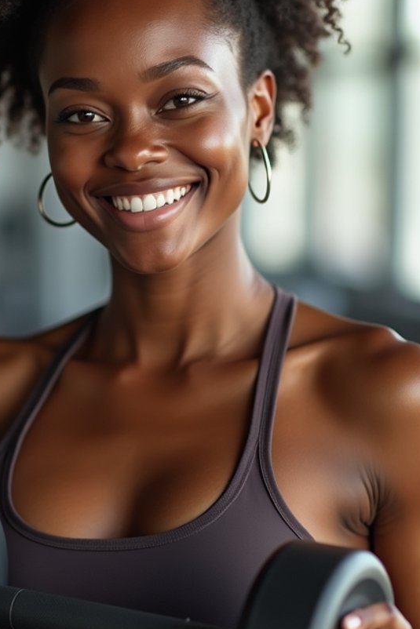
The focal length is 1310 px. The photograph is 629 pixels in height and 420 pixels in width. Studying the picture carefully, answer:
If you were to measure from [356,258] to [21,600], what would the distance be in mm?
5813

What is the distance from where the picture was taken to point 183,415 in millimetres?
1115

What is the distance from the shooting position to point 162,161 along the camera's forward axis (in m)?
1.05

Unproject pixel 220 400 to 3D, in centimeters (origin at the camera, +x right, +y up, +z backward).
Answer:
(1, -7, -111)

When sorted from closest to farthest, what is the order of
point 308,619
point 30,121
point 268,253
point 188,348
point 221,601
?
point 308,619
point 221,601
point 188,348
point 30,121
point 268,253

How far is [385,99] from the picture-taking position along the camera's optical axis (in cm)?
613

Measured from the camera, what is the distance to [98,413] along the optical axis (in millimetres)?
1154

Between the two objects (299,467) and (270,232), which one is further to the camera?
(270,232)

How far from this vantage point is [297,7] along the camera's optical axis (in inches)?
50.9

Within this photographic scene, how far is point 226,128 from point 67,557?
369mm

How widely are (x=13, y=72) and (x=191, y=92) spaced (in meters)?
0.35

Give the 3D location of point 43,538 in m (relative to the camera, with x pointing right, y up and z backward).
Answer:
(-0.13, -0.18, -1.05)

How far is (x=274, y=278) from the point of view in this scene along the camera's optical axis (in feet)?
22.5

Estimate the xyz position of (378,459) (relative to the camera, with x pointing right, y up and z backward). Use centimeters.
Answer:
(13, -11, -103)

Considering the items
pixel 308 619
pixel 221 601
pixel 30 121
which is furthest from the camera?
pixel 30 121

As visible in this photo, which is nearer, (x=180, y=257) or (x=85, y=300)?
(x=180, y=257)

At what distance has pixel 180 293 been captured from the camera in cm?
118

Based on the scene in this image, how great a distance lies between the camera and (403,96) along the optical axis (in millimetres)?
5918

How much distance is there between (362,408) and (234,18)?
1.17 feet

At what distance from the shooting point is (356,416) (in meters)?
1.04

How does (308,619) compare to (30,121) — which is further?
(30,121)

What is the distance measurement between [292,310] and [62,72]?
291 mm

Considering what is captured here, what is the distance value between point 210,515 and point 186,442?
10 centimetres
